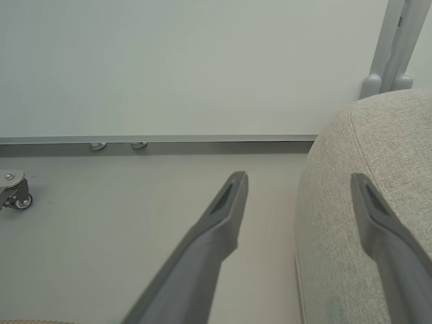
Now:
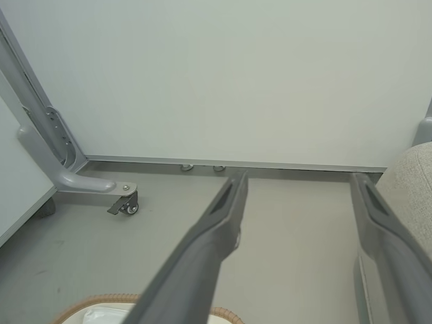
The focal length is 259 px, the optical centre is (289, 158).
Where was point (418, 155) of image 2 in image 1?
[351, 114]
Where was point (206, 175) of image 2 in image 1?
[123, 154]
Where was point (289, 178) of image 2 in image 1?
[224, 152]
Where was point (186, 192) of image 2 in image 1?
[97, 177]
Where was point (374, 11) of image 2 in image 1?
out of view
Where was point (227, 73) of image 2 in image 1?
[121, 19]
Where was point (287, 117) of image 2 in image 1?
[208, 78]
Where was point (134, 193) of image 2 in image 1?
[22, 182]
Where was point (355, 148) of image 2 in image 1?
[294, 113]
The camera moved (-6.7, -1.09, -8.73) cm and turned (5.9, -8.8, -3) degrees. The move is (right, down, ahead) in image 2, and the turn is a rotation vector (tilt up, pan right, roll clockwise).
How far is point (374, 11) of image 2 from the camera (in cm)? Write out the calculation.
Same point in image 1: out of view, so can't triangulate
Depth by eye: about 48.4 cm
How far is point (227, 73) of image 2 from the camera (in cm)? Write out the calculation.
Same point in image 1: (121, 19)
Lens distortion: too large to triangulate
Depth by eye: about 57.6 cm
